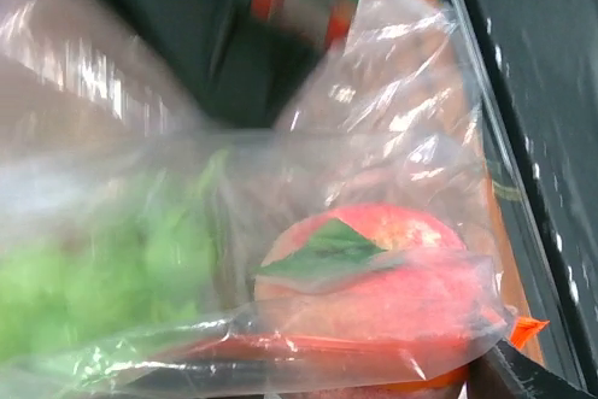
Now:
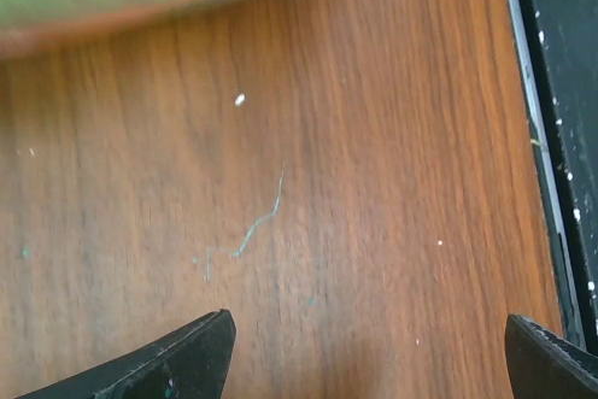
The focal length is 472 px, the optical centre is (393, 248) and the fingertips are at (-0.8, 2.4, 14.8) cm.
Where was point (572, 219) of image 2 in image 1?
[568, 299]
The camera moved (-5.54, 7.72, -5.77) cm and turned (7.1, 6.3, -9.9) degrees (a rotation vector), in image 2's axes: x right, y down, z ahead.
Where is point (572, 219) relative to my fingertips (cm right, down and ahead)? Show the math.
In image 1: (568, 299)
Lens distortion: small
With the camera's turn undone = (568, 299) rotated by (-7.1, -6.3, 9.9) degrees = (499, 381)
Parallax in y = 381 - 219 = 162 px
Pixels from centre = 381 - 248 = 133 px
Depth = (focal length · move down - pixels from centre · move ahead) / parallax = (472 · 7.72 - 133 · (-5.77)) / 162 = (3643.84 - (-767.41)) / 162 = 4411.25 / 162 = 27.2 cm
Right of the camera = (x - centre x) · depth / focal length = (572 - 393) · 27.2 / 472 = 10.3 cm
Down from the camera = (y - centre y) · depth / focal length = (219 - 248) · 27.2 / 472 = -1.7 cm
From the fingertips = (right, down, depth) - fingertips = (10.3, -1.7, 27.2) - (-0.8, 2.4, 14.8) = (11.1, -4.1, 12.4) cm
Between the fingers? no
